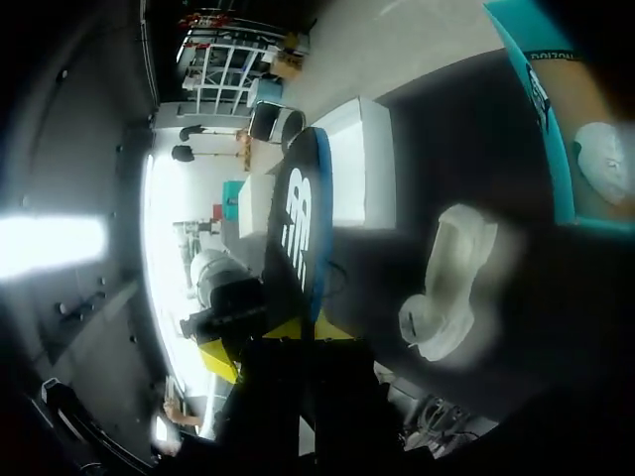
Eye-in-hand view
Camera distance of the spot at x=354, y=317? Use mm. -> 574 mm
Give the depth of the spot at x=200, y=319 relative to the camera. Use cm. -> 18.3 cm
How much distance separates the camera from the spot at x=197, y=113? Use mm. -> 3604 mm
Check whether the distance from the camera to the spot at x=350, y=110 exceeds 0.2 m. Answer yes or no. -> yes
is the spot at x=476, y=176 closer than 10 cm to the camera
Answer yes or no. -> no
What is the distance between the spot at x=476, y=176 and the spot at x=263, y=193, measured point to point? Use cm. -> 95.7 cm
